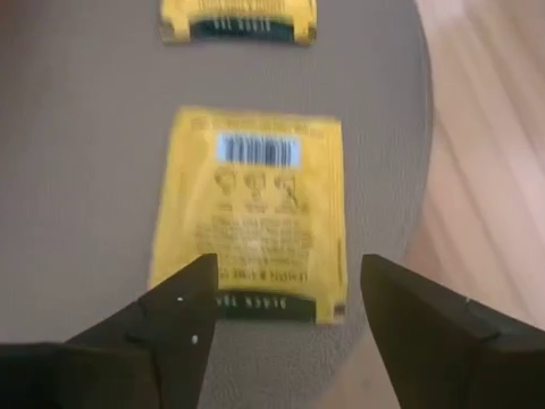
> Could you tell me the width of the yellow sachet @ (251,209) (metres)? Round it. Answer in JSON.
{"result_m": 0.07}
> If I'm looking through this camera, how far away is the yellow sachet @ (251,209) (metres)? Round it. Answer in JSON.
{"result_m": 0.13}
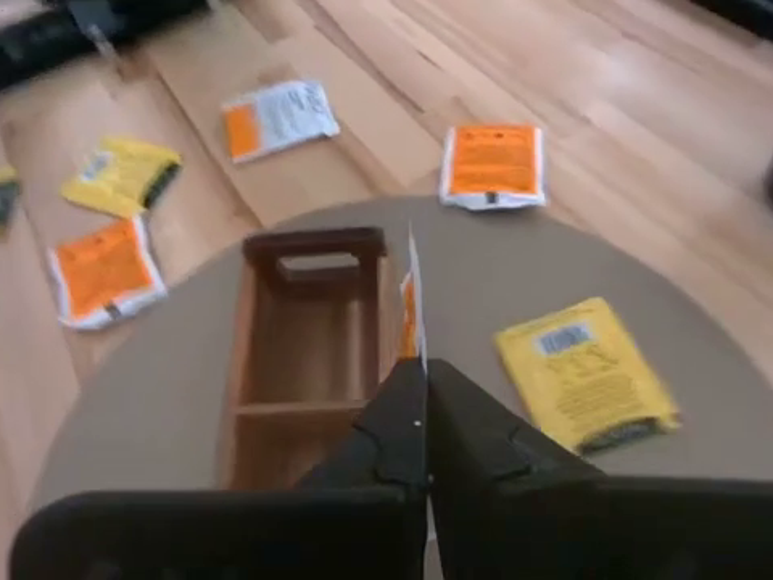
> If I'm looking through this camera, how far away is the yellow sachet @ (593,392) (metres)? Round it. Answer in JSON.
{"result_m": 0.26}
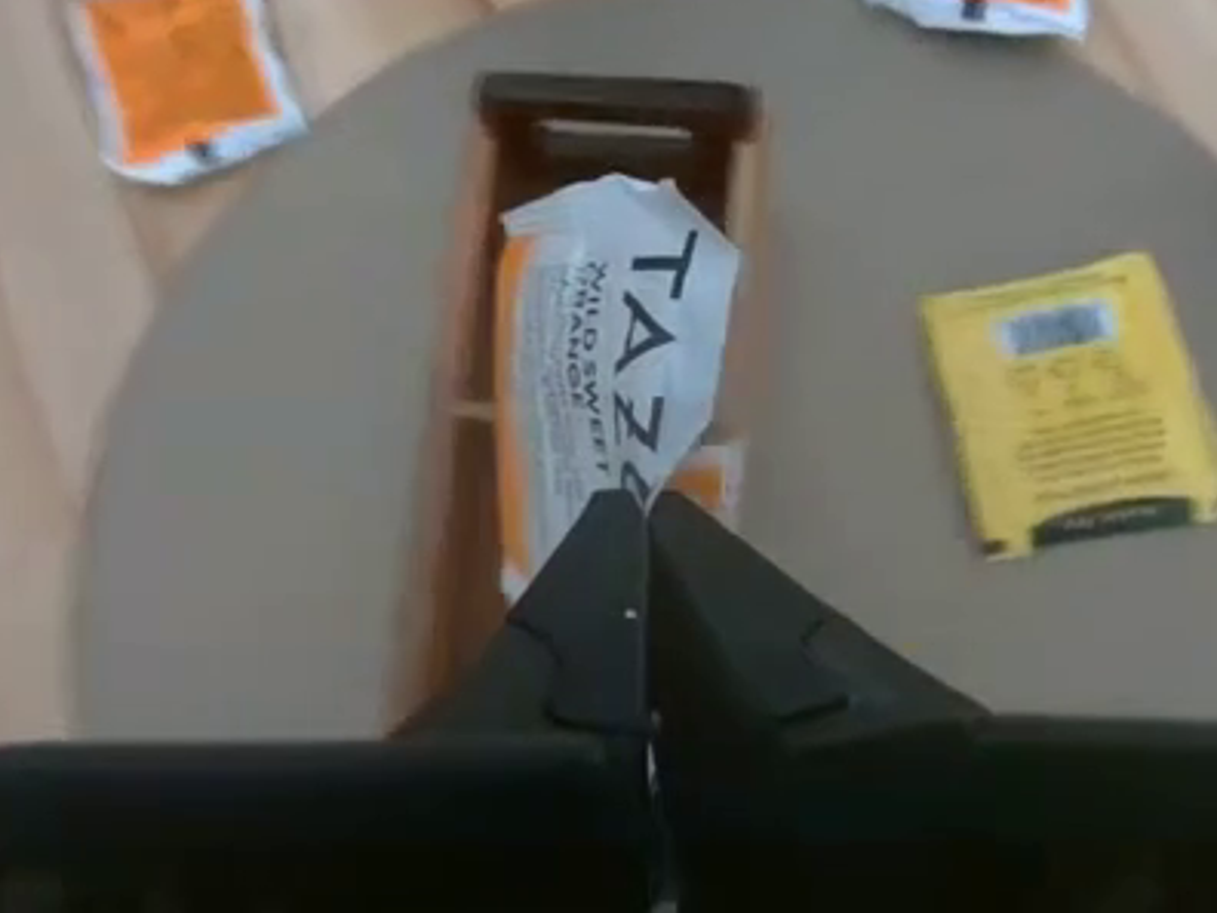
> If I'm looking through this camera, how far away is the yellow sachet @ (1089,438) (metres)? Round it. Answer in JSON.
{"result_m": 0.27}
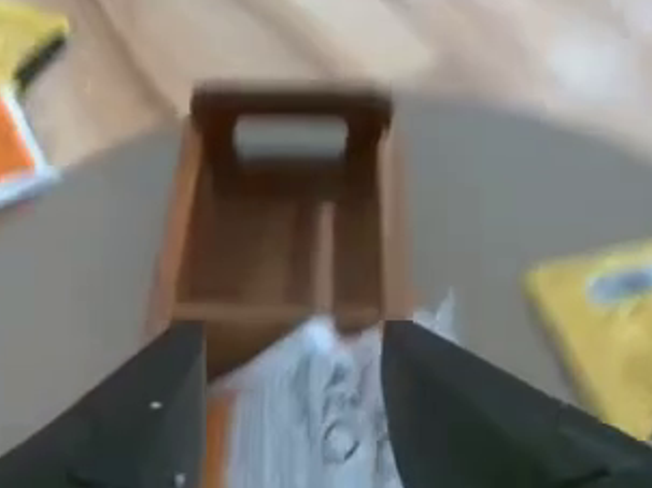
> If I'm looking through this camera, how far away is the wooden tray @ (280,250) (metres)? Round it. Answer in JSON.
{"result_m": 0.27}
